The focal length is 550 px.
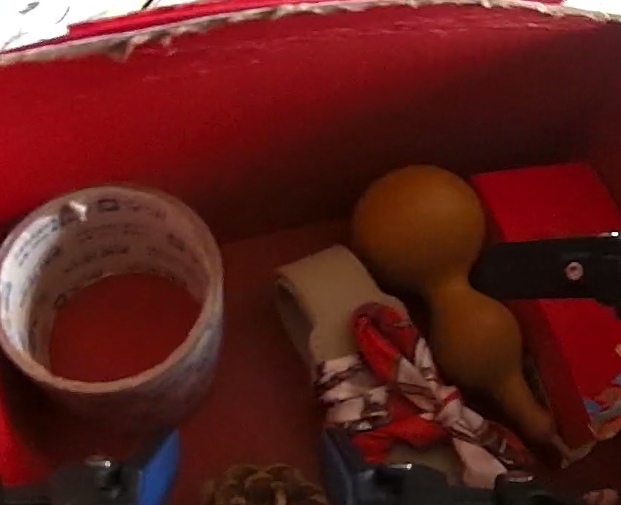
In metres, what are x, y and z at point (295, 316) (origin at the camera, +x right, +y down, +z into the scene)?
(-0.006, 0.025, 0.210)

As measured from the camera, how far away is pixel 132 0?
353 millimetres

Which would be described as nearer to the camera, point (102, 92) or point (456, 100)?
point (102, 92)

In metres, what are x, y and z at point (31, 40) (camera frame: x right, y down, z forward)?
(-0.188, -0.152, 0.322)

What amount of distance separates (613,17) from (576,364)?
147mm

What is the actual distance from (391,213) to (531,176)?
0.08 meters

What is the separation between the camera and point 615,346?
0.655 ft

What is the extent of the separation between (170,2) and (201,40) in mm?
243

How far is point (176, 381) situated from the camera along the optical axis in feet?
0.55

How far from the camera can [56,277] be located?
0.21 metres

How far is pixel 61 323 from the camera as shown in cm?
21.8

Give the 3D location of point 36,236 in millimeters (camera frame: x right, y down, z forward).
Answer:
(-100, -7, 183)

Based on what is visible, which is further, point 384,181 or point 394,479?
point 384,181

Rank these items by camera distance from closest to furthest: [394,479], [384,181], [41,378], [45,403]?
[394,479] → [41,378] → [45,403] → [384,181]

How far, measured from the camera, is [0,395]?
14.7cm

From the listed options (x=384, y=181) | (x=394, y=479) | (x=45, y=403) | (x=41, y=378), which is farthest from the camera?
(x=384, y=181)

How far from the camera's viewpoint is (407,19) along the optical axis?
169 millimetres

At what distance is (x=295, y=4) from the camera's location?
15.2 centimetres

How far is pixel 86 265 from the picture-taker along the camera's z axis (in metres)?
0.22

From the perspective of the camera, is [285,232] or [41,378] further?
[285,232]

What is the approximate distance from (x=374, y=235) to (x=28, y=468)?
0.15 meters

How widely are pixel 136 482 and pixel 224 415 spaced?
116mm

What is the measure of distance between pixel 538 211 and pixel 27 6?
14.75 inches
